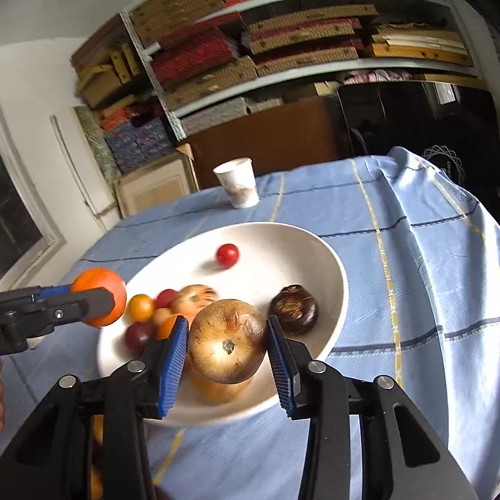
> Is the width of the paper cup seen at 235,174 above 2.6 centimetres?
Yep.
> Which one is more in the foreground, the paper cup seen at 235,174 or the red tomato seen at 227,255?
The red tomato.
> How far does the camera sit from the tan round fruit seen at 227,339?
11.2 centimetres.
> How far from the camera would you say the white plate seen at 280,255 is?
26.8 centimetres.
